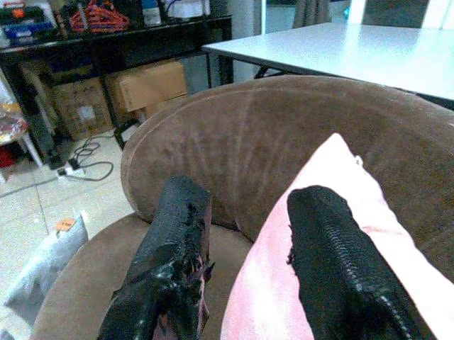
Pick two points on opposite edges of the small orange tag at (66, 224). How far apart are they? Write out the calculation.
Actual size ≈ 4.6 cm
Edge pixels: (56, 224), (74, 224)
Apparent size = 74 - 56 = 18 px
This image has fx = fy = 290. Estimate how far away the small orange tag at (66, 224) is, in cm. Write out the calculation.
Distance from the camera = focal length * actual size / apparent size = 290 * 4.6 / 18 = 74.1 cm
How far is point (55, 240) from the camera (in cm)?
72.4
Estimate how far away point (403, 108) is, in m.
0.431
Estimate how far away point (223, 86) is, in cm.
67.1
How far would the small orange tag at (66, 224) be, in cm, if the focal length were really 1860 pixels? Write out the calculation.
Distance from the camera = focal length * actual size / apparent size = 1860 * 4.6 / 18 = 475.3 cm
